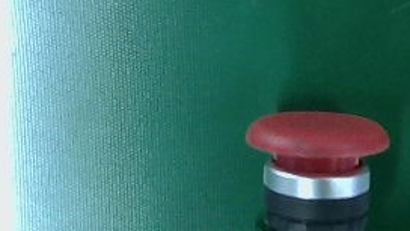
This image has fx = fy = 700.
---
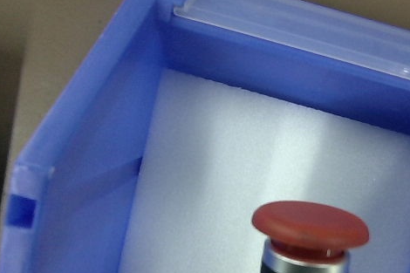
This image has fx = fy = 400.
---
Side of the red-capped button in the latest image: right.
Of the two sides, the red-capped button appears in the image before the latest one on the right.
